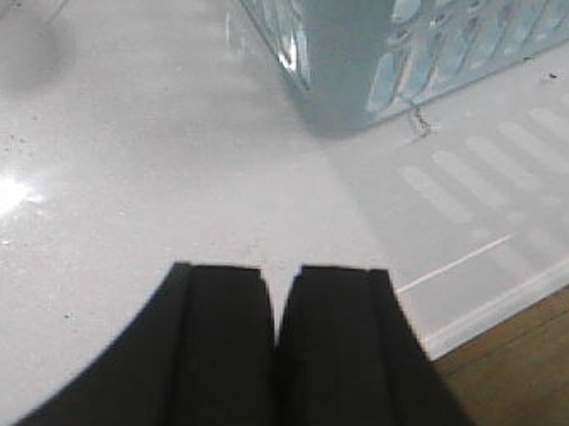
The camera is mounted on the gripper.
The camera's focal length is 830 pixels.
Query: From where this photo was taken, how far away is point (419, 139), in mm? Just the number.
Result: 418
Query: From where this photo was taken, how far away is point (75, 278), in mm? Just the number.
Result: 388
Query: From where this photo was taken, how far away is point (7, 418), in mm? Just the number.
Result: 361
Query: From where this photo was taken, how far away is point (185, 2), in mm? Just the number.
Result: 456
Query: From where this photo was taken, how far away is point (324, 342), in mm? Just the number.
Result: 96
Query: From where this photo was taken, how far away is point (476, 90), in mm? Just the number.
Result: 429
